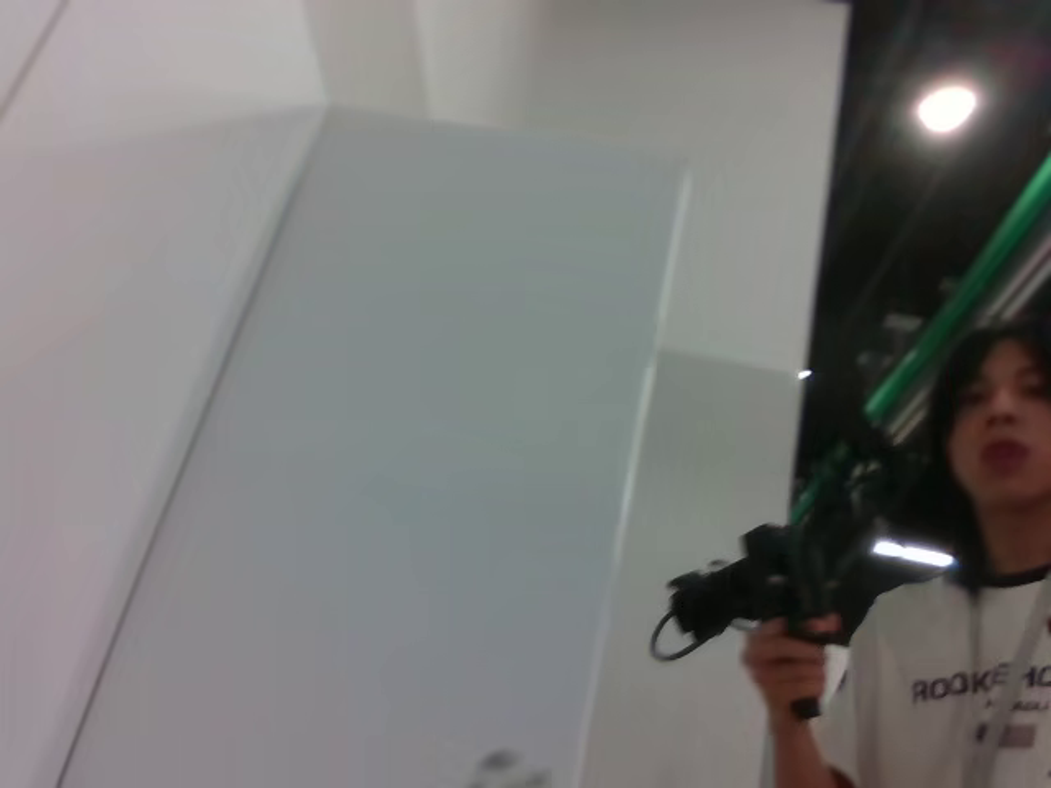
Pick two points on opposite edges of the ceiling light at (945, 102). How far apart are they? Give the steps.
Real size ≈ 15.9 cm
Edges: (931, 88), (965, 122)
Size in the image = √((965 − 931)² + (122 − 88)²) = 48 px
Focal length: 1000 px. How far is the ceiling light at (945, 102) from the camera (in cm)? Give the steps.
Depth = focal length × real size / size in the image = 1000 × 15.9 / 48 = 331.2 cm
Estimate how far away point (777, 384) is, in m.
2.037
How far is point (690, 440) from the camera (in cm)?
198.9
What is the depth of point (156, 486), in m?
0.870
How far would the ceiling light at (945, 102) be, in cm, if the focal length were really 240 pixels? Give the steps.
Depth = focal length × real size / size in the image = 240 × 15.9 / 48 = 79.5 cm
